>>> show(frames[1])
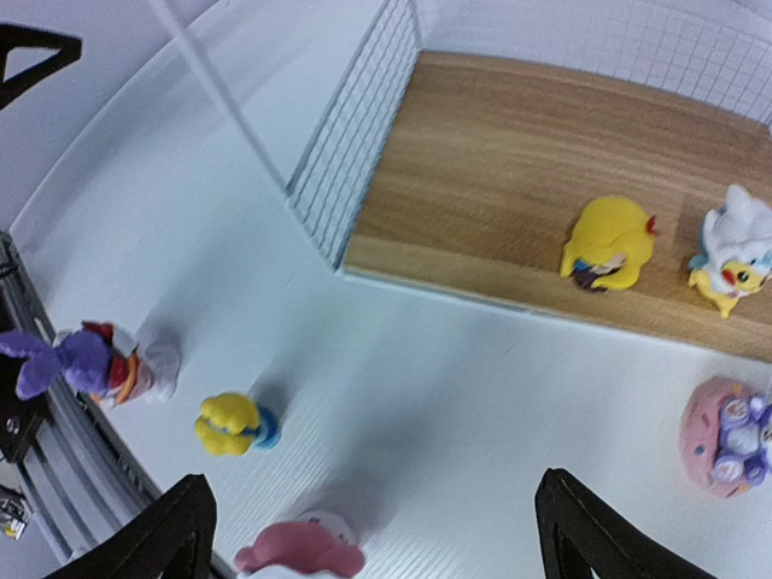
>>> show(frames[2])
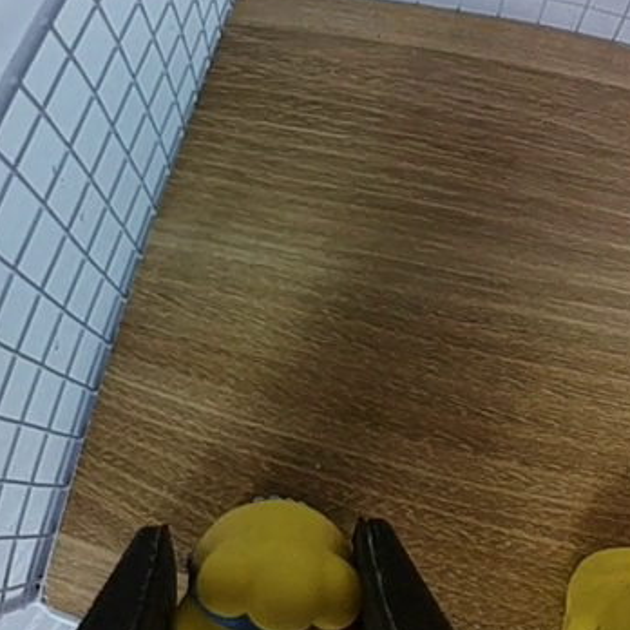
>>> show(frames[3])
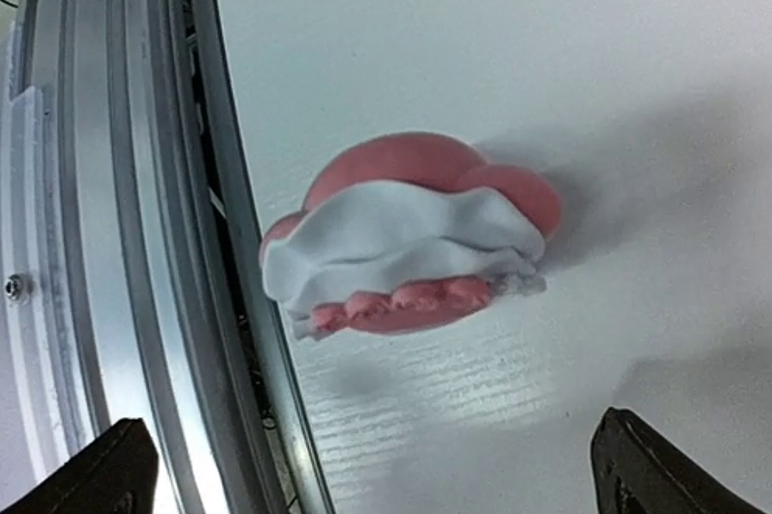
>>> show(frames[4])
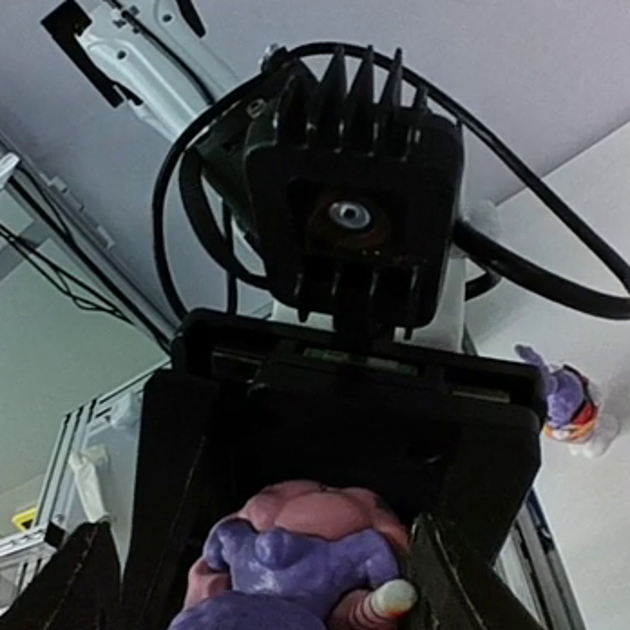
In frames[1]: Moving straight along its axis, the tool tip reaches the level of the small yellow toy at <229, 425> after 2.6 inches.
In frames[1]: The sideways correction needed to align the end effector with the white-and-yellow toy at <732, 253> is 6.3 inches right.
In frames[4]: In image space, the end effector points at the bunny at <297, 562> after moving down.
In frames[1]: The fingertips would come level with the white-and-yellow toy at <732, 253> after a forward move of 2.7 inches.
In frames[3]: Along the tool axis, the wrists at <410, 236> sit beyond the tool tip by 0.3 inches.
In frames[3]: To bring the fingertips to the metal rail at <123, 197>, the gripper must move 3.3 inches left, 0.4 inches up and 3.4 inches forward.
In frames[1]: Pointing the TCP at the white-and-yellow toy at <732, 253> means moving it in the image up.
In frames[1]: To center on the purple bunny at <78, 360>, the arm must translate left.
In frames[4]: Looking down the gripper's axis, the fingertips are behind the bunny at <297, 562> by 0.4 inches.
